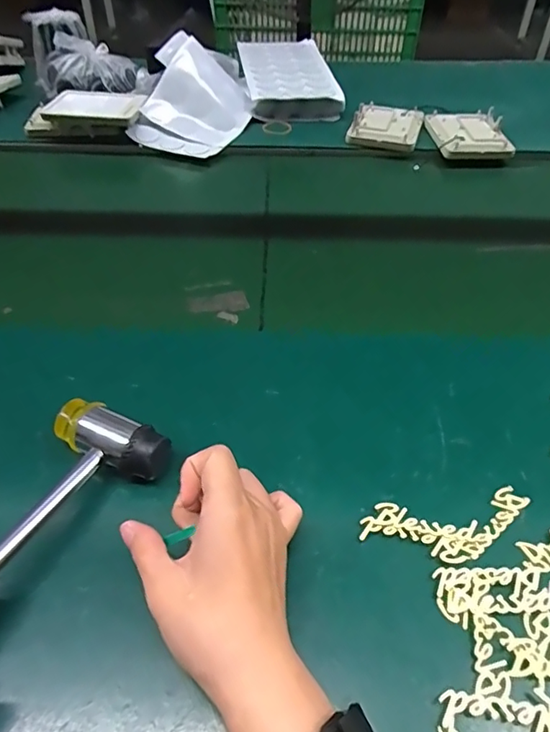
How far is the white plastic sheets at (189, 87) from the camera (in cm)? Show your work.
Edge pixels: (191, 35), (148, 147)
Real size ≈ 18.2 cm
Apparent size = √((191 − 148)² + (147 − 35)²) = 120 px
Focal length ≈ 510 px
Depth = focal length × real size ÷ apparent size = 510 × 18.2 ÷ 120 = 77.3 cm
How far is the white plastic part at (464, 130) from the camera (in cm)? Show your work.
Edge pixels: (425, 127), (501, 119)
Real size ≈ 11.5 cm
Apparent size = √((501 − 425)² + (127 − 119)²) = 76 px
Depth = focal length × real size ÷ apparent size = 510 × 11.5 ÷ 76 = 77.2 cm
